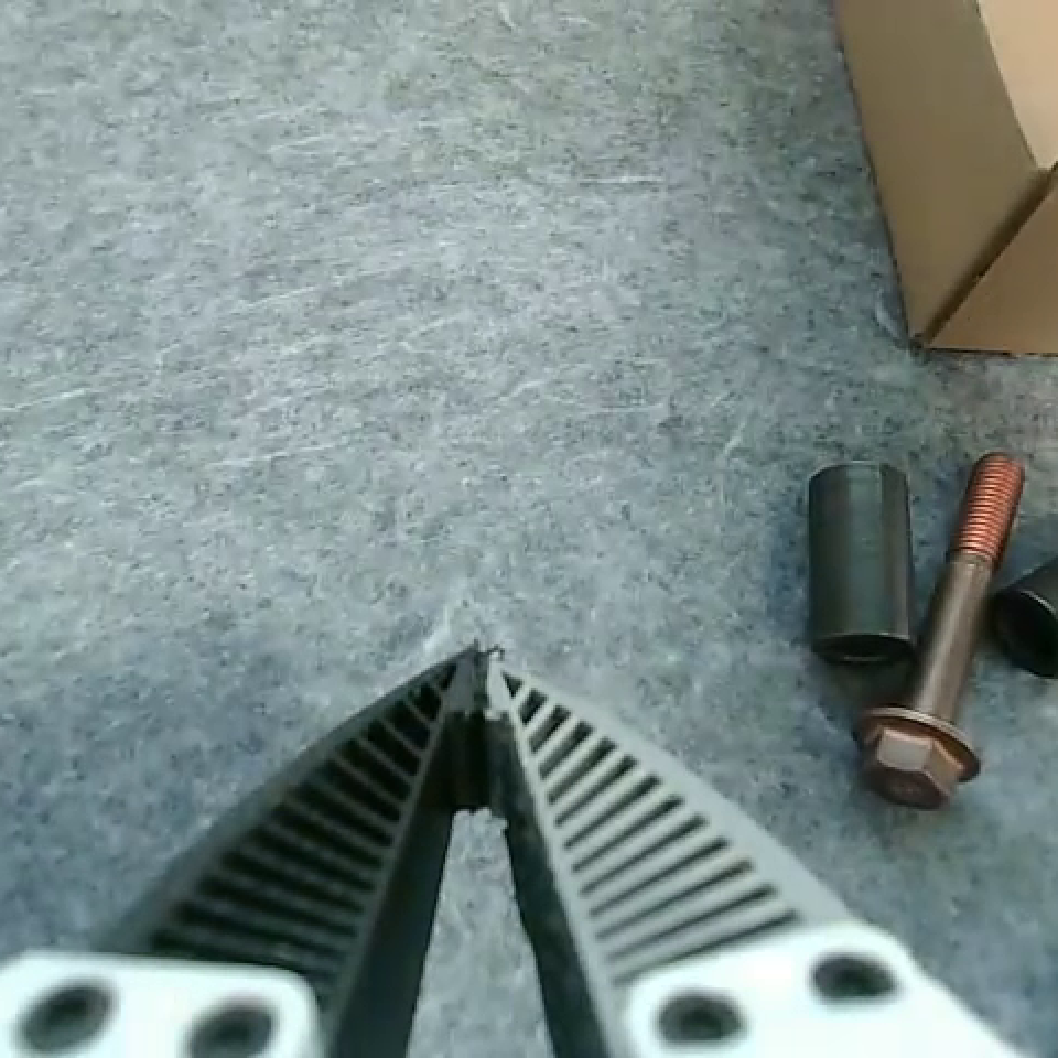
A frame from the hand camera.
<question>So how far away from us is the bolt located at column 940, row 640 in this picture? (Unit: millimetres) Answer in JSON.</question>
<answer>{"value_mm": 173}</answer>
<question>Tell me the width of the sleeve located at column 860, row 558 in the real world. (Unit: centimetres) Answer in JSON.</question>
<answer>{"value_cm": 1.7}</answer>
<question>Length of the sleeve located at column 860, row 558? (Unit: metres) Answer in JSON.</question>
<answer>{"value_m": 0.036}</answer>
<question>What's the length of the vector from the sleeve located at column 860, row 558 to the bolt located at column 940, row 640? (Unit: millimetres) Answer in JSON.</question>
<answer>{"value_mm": 20}</answer>
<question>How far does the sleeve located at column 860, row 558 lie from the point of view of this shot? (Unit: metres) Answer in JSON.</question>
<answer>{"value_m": 0.173}</answer>
